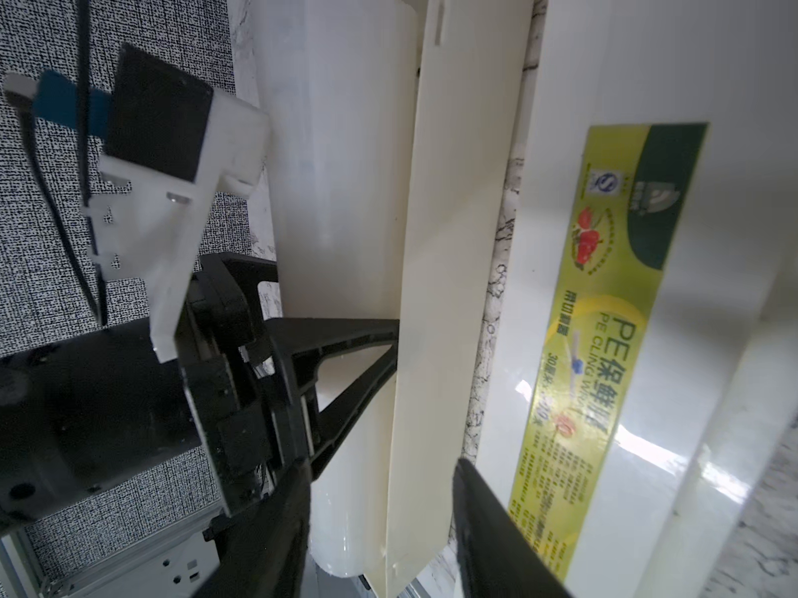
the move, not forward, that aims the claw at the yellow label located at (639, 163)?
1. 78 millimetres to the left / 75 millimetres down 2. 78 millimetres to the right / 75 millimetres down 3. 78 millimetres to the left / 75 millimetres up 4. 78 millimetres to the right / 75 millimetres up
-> 4
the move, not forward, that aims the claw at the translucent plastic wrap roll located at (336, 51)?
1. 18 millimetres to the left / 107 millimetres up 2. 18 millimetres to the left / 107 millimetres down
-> 1
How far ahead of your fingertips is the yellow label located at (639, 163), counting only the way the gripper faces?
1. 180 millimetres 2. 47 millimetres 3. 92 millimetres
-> 2
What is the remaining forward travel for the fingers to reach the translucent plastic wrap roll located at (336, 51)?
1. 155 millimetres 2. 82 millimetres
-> 2
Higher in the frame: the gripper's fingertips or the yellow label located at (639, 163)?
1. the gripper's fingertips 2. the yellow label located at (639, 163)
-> 2
